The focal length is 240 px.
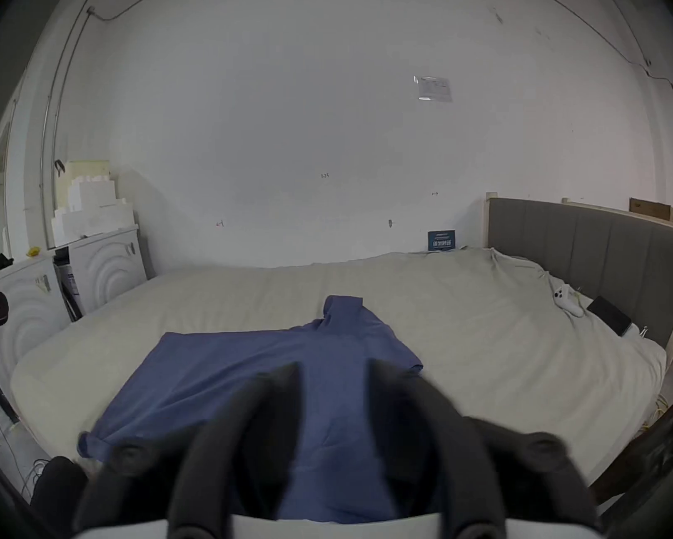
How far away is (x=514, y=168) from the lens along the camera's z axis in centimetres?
116.1

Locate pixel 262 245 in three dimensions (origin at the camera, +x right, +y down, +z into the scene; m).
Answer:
(-0.426, -0.135, 1.318)

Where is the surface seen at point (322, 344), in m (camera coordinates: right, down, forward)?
(-0.031, 0.175, 0.536)

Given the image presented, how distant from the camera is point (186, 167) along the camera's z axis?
3.852 feet

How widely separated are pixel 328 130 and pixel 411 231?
0.726 metres

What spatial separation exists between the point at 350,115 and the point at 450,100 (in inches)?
24.44

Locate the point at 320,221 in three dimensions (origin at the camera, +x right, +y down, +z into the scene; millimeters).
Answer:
(-90, -262, 1280)

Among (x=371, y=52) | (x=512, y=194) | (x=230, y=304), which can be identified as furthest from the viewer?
(x=512, y=194)

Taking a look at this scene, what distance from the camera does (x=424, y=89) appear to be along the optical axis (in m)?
1.042

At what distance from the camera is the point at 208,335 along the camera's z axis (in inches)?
23.37

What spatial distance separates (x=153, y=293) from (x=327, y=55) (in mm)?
1575

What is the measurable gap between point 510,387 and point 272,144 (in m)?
1.398

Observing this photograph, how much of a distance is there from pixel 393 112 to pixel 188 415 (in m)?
1.487

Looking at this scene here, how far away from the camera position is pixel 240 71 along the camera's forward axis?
0.998 m

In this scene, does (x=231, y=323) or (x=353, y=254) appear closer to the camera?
(x=231, y=323)

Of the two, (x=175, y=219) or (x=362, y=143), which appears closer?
(x=362, y=143)

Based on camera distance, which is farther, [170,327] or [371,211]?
[371,211]

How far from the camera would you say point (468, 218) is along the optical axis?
126.6 centimetres

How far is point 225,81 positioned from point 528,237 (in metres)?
1.824

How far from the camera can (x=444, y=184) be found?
121.2 cm

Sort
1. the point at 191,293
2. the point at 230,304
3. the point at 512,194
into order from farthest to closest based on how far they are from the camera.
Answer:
the point at 512,194 → the point at 191,293 → the point at 230,304

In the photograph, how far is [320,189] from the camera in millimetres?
1228

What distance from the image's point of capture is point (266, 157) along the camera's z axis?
1173mm
